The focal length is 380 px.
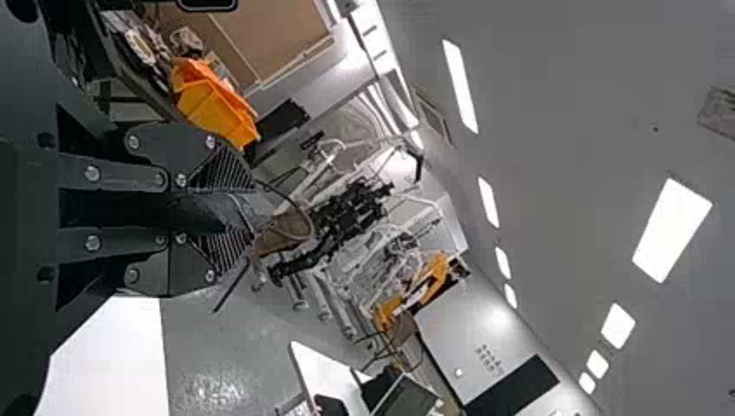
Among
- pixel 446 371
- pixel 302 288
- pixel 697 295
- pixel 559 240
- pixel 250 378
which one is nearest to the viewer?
pixel 250 378

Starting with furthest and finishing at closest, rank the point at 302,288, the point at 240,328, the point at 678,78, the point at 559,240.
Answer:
the point at 559,240 > the point at 302,288 > the point at 240,328 > the point at 678,78

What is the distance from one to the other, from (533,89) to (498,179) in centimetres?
203.3

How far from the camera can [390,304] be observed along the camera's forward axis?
6463 mm

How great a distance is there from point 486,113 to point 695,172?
2192 millimetres

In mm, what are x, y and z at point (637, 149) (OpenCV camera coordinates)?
(1711, -366, 2424)

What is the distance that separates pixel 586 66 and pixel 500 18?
0.814 meters

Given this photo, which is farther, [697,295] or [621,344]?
[621,344]

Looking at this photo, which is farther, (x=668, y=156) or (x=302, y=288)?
(x=302, y=288)

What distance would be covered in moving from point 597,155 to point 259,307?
280.1cm

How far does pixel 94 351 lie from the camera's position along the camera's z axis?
1.387 ft

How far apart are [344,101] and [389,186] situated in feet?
7.427

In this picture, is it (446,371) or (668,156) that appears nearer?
(668,156)

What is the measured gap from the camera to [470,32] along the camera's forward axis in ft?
10.891

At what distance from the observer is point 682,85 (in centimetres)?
187.1

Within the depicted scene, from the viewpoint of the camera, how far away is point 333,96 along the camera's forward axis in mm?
5227

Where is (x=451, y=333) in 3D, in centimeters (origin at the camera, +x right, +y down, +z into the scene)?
(161.8, 264.5, 778.9)

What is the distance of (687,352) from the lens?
3.468 meters

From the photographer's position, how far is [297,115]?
529.2 cm

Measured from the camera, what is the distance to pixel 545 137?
3.336m

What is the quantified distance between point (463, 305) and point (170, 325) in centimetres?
686.4

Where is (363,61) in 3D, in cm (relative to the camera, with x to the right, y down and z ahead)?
(-14.5, -203.1, 526.8)

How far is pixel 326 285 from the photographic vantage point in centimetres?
476.4
